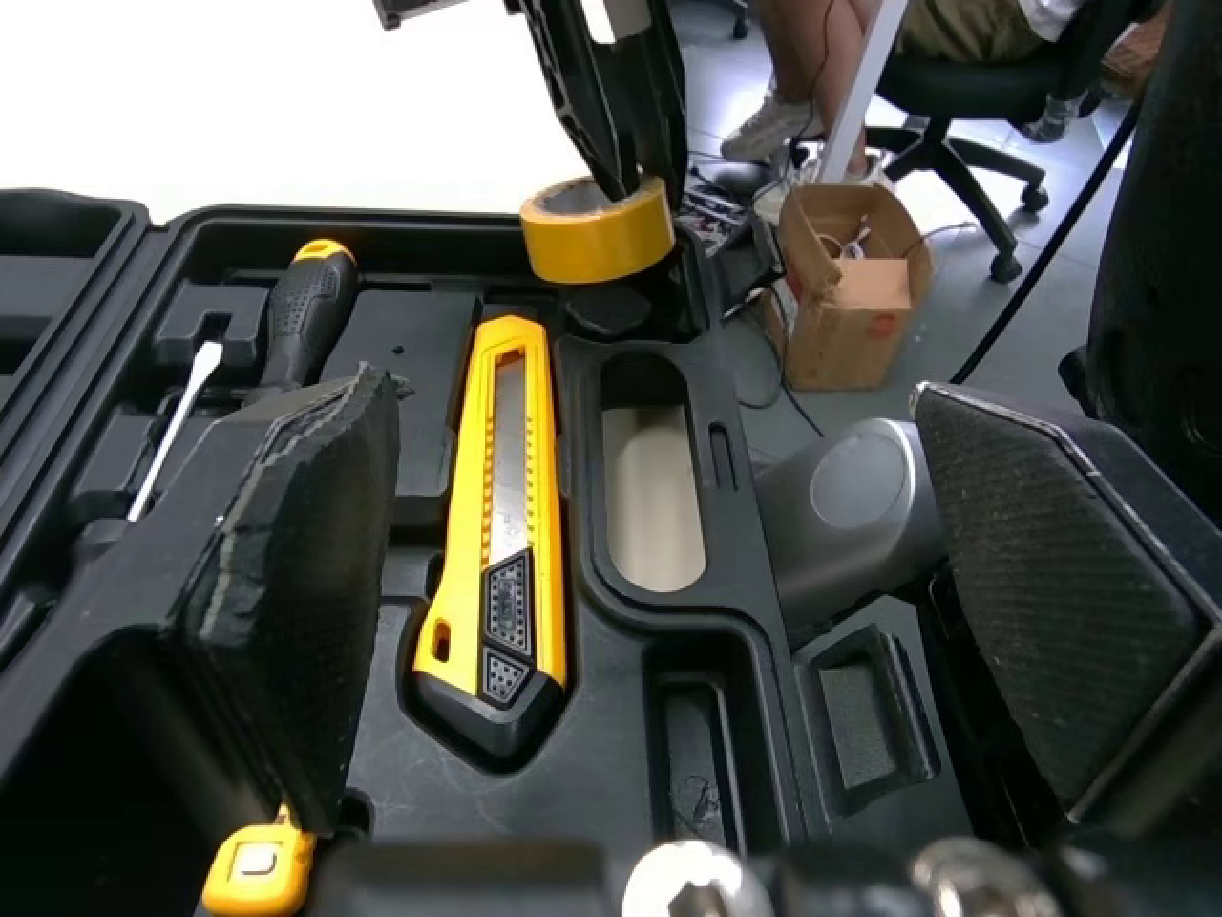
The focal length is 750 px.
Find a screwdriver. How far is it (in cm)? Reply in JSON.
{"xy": [312, 300], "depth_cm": 24.3}
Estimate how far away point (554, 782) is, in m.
0.158
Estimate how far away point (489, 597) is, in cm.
18.3
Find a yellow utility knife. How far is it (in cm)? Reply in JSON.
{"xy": [489, 677], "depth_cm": 17.0}
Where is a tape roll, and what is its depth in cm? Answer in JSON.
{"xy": [587, 237], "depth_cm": 23.0}
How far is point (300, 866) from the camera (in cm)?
6.2
